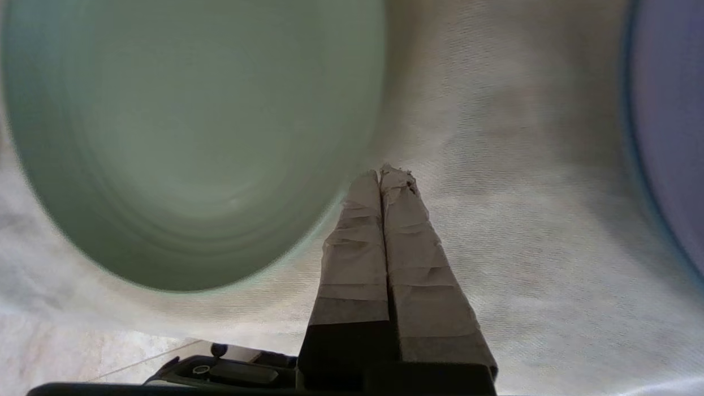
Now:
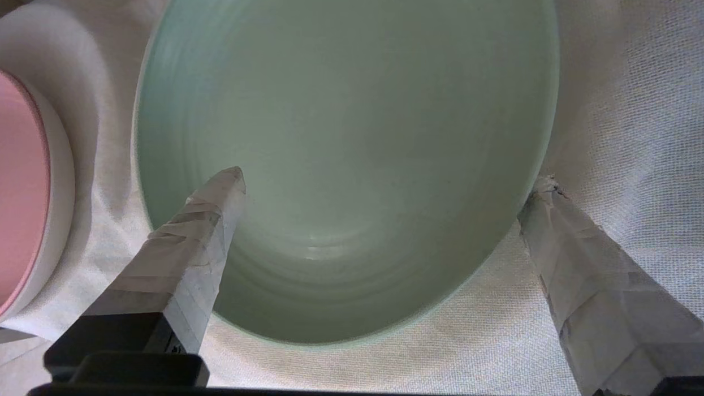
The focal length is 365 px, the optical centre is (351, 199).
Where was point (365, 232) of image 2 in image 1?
[235, 184]
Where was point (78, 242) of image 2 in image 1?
out of view
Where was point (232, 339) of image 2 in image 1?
[121, 285]
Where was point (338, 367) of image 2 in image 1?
[216, 304]
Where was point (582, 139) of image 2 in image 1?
[405, 103]
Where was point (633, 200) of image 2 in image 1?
[439, 157]
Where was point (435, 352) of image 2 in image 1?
[293, 287]
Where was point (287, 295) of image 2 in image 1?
[169, 243]
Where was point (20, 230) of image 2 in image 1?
out of view
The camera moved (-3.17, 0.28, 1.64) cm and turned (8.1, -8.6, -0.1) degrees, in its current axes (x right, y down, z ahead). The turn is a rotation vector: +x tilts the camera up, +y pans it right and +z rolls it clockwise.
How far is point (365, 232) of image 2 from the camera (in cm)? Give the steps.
Same point in image 1: (235, 184)
Lens distortion: small
Corrected for the turn = (235, 184) rotated by (-8.1, 8.6, 0.1) degrees = (293, 235)
Parallax in x = 293 − 365 = -72 px
Pixels from centre = 293 − 351 = -58 px
Depth = (focal length × move right − pixels from centre × move ahead) / parallax = (365 × (-3.17) − (-58) × 1.64) / (-72) = (-1157.05 − (-95.12)) / (-72) = -1061.93 / (-72) = 14.7 cm
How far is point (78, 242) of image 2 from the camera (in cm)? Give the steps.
Same point in image 1: out of view, so can't triangulate
Depth ≈ 23.2 cm
